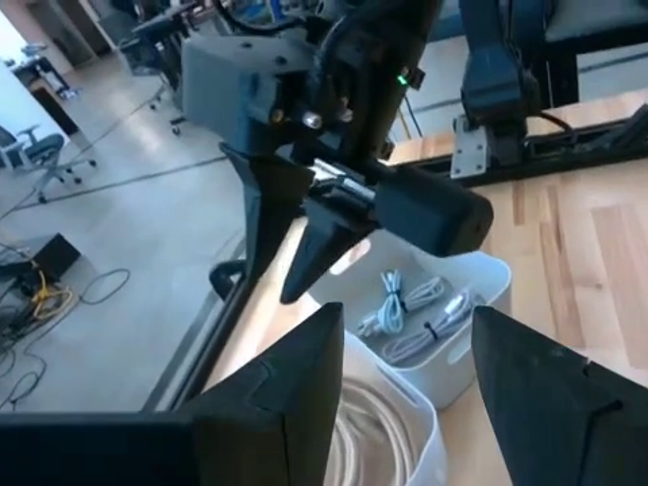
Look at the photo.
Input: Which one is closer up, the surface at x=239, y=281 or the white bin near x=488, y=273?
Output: the white bin near x=488, y=273
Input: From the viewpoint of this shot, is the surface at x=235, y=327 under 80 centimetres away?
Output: yes
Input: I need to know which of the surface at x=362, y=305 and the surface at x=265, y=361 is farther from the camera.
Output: the surface at x=362, y=305
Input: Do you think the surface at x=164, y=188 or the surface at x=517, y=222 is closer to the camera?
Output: the surface at x=517, y=222
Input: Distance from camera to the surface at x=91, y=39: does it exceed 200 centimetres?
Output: yes
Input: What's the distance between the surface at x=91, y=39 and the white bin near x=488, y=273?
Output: 606.5 centimetres
